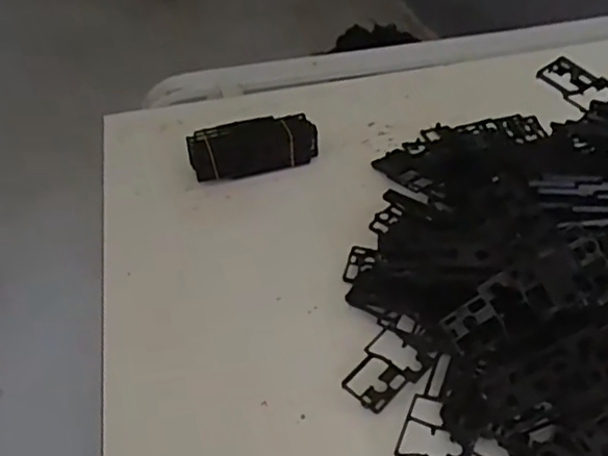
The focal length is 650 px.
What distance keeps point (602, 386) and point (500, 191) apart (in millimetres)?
171

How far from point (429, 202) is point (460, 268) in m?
0.15

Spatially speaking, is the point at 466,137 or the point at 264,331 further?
the point at 466,137

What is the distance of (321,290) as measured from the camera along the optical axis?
54.2 cm

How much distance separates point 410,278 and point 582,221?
13.2cm

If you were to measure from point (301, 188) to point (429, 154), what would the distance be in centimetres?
13.7

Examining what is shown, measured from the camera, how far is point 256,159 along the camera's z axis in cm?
68.7

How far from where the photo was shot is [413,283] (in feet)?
1.69

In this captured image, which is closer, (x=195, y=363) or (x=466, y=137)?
(x=195, y=363)

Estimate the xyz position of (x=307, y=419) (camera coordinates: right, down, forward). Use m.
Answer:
(0.002, 0.133, 0.456)

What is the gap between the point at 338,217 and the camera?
2.001ft

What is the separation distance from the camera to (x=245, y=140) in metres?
0.68

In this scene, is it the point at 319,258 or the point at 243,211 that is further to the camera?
the point at 243,211

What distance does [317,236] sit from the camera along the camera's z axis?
1.914 feet

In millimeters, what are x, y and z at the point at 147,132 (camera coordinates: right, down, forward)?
(-192, -117, 796)

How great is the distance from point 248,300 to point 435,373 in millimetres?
171

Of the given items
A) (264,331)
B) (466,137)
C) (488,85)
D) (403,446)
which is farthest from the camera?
(488,85)

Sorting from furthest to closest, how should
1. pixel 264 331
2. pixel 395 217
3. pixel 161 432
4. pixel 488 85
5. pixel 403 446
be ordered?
pixel 488 85 → pixel 395 217 → pixel 264 331 → pixel 161 432 → pixel 403 446

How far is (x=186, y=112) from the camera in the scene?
846mm

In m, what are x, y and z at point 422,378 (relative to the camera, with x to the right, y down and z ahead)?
(0.084, 0.107, 0.466)

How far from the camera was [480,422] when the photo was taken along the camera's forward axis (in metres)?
0.43

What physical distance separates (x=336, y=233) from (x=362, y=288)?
0.218ft

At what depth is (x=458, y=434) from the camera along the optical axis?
429 millimetres
